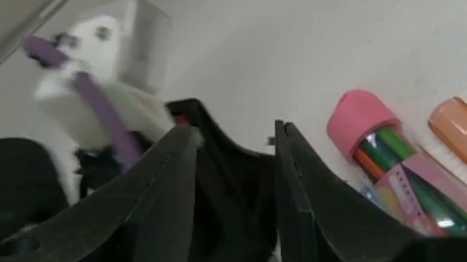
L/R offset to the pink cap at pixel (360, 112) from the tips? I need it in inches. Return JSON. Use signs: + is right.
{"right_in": 2.8}
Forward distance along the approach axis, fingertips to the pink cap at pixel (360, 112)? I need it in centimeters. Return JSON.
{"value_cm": 12.5}
